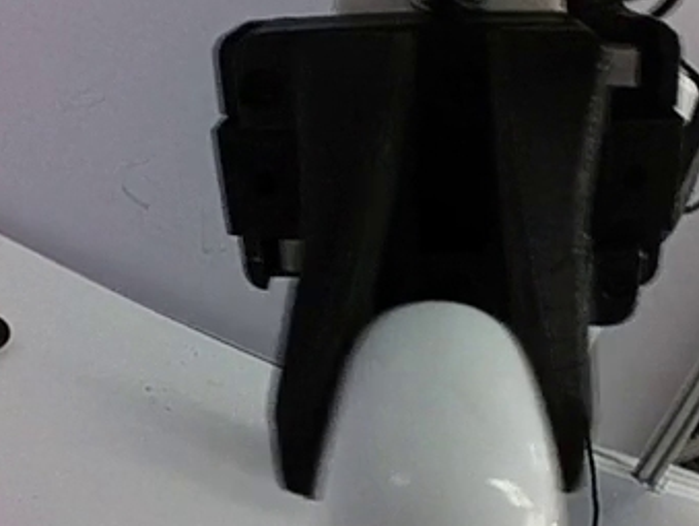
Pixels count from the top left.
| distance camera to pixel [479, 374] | 7.7 cm |
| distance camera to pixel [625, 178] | 14.5 cm |
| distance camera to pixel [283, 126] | 15.0 cm |
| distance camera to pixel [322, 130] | 10.9 cm |
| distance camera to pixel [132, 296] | 87.5 cm |
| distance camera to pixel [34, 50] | 80.0 cm |
